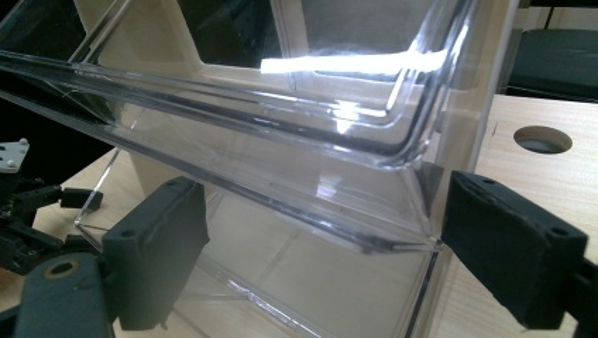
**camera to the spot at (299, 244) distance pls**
0.287 m

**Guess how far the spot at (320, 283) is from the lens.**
0.254 m

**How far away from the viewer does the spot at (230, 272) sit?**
0.279 m

